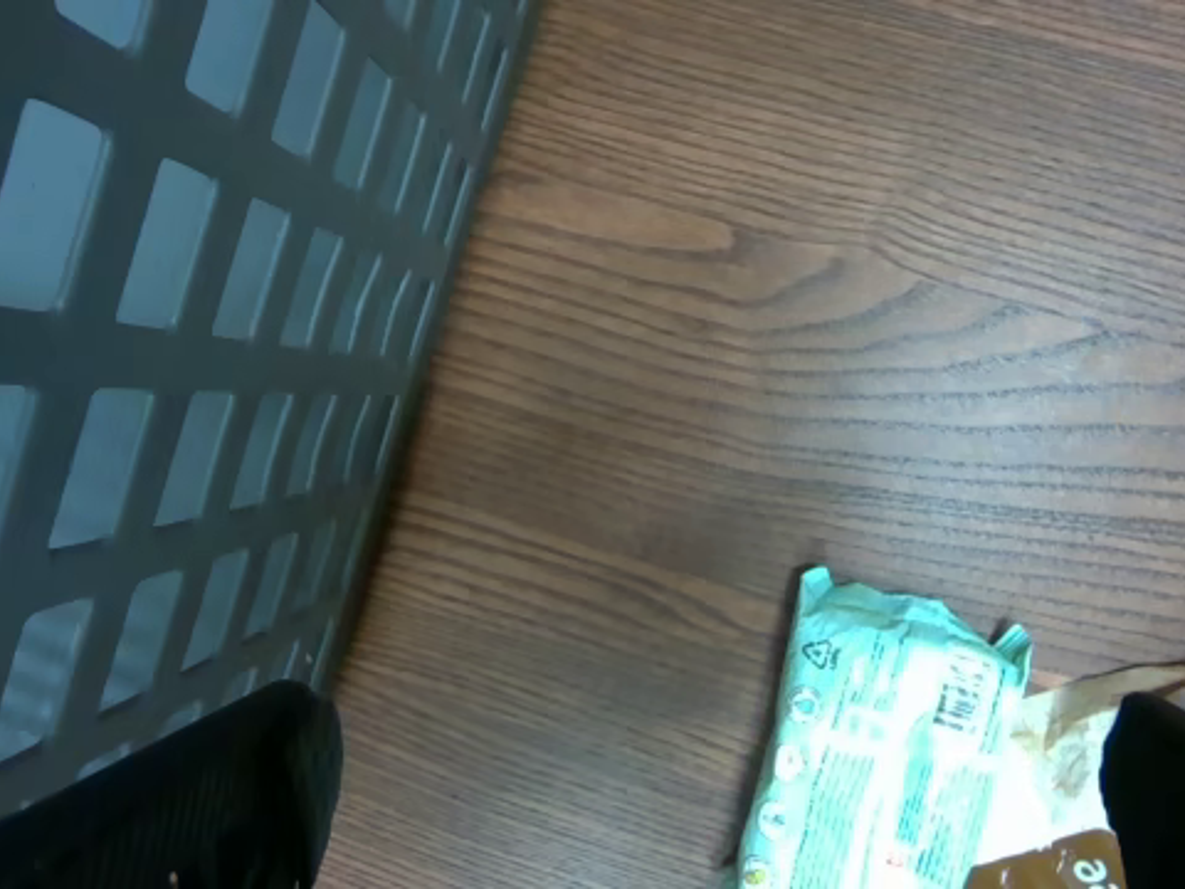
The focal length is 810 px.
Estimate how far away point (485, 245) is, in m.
0.288
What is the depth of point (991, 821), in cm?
26.0
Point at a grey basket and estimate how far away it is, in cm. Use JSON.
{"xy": [203, 161], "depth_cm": 13.0}
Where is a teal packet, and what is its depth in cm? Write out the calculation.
Location: (899, 692)
Edges: (775, 726), (993, 780)
Size in the image = sqrt((993 - 775)**2 + (780 - 726)**2) = 225 px
Real size ~ 7.2 cm
Distance = focal length * real size / size in the image = 810 * 7.2 / 225 = 25.9 cm
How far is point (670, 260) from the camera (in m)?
0.283
